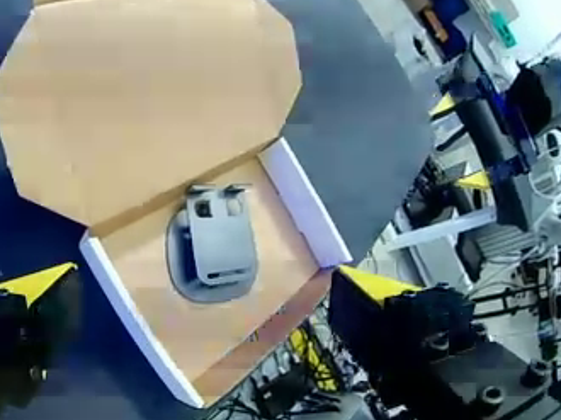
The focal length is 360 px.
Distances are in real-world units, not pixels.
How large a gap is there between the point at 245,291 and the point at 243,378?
8.0cm

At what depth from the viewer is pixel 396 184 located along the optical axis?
1.700 feet

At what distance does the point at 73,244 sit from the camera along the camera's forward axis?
0.727 ft

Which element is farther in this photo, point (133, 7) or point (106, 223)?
point (106, 223)

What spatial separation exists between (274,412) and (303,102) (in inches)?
38.61

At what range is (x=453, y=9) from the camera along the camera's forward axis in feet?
11.268

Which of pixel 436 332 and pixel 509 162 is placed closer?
pixel 436 332

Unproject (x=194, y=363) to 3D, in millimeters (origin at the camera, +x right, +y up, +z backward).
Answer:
(-60, -121, -257)

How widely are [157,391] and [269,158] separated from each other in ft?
0.747

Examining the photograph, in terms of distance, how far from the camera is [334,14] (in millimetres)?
550

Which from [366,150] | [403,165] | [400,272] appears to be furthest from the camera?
[400,272]

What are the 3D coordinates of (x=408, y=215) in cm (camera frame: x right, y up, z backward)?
(68.4, -4.8, -183.3)

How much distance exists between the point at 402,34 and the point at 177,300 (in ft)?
7.913

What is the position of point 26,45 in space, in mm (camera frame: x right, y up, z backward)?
(-129, 82, -136)

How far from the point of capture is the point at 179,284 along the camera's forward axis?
0.265 meters

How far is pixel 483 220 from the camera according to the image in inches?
54.01

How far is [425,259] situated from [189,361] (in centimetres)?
178.2

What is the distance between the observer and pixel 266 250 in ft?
1.079

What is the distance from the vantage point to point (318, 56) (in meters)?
0.473

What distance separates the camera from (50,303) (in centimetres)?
7.5

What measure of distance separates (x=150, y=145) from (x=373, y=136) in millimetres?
370

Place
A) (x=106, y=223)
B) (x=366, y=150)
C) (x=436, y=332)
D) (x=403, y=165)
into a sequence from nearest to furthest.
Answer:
(x=436, y=332), (x=106, y=223), (x=366, y=150), (x=403, y=165)

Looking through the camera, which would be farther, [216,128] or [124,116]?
[216,128]
